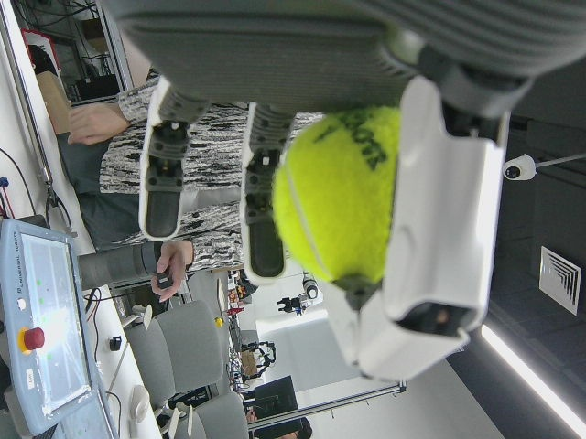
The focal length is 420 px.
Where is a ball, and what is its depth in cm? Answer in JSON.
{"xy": [334, 177], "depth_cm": 10.2}
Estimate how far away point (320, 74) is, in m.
0.090
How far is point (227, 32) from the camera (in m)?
0.076
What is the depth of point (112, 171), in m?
1.127
